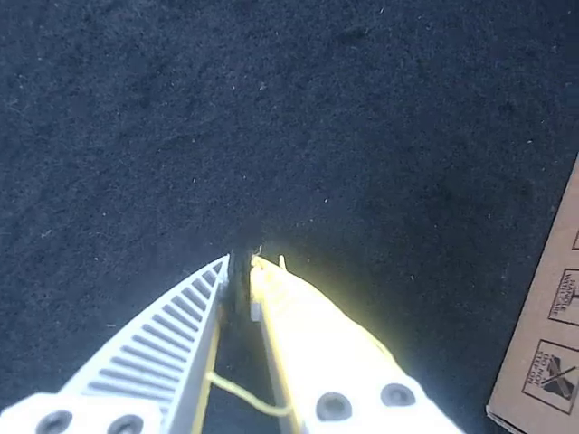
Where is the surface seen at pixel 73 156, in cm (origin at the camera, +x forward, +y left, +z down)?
(15.7, 7.8, -2.1)

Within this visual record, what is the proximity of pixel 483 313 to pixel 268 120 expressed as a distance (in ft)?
0.398

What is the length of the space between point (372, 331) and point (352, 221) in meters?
0.045

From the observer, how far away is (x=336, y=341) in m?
0.095

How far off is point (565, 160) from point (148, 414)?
0.654ft

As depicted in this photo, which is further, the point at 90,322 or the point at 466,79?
the point at 466,79

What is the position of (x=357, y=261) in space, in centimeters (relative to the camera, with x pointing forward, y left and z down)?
(16.9, -3.2, 2.0)

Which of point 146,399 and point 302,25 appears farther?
point 302,25

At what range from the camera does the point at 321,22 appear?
17.5 cm

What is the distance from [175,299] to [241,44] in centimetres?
11.0

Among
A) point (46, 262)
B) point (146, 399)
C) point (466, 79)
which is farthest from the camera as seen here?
point (466, 79)

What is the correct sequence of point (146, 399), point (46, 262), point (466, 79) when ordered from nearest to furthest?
point (146, 399) < point (46, 262) < point (466, 79)

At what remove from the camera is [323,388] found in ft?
0.261

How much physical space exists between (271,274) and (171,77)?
0.091 meters

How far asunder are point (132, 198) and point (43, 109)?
47mm

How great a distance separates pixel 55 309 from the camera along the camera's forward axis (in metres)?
0.151

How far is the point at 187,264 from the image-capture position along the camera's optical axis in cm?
15.9

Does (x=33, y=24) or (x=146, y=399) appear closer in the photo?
(x=146, y=399)

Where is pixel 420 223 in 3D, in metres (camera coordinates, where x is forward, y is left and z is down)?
(0.174, -0.059, 0.004)

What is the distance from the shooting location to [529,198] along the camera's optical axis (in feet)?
0.598

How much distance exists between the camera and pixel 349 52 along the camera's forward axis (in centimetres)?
17.6

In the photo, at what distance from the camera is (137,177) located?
15.9cm

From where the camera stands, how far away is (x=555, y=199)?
184mm
